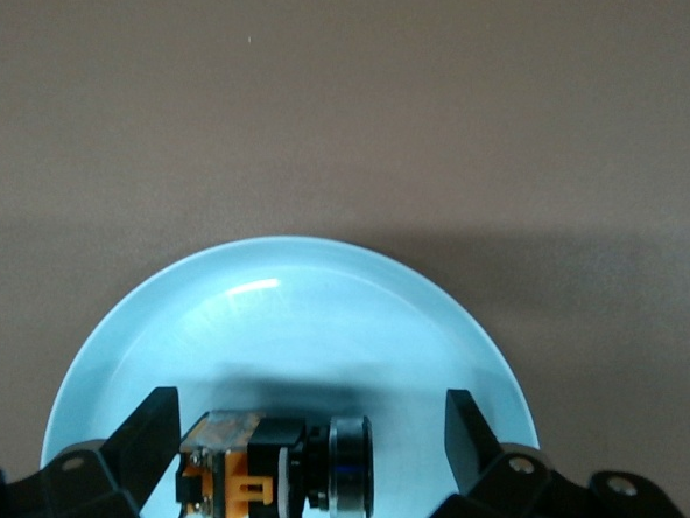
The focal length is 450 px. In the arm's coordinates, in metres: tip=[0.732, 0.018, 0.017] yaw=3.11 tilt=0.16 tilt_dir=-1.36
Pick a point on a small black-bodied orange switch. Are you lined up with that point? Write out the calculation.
Small black-bodied orange switch: pixel (273, 471)
Spot straight below the gripper: (315, 403)
Gap right in the image ~ -0.012 m
Gap up in the image ~ -0.014 m
Image right, in the arm's axes = (cos(yaw), sin(yaw)) = (cos(3.11), sin(3.11)) = (-1.000, 0.032)
Image up, in the arm's axes = (-sin(yaw), cos(yaw)) = (-0.032, -1.000)
Move = gap right * image right + gap up * image up = -0.012 * (-1.000, 0.032) + (-0.014) * (-0.032, -1.000) = (0.012, 0.014) m
New position = tip + move = (0.732, 0.018) + (0.012, 0.014) = (0.744, 0.032) m
Length of the move = sqrt(0.012**2 + 0.014**2) = 0.018 m
Lined up (within 0.02 m)? 0.018 < 0.02, so yes
